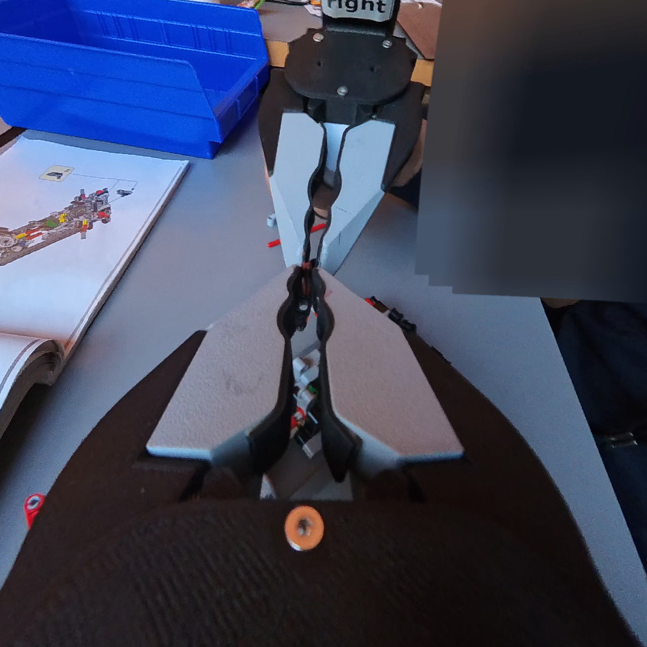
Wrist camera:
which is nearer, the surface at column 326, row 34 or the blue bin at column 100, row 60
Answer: The surface at column 326, row 34
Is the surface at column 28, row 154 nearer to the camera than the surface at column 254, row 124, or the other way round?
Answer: The surface at column 28, row 154
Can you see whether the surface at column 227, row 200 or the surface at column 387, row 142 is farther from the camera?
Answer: The surface at column 227, row 200
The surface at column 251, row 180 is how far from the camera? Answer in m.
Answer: Around 0.352 meters
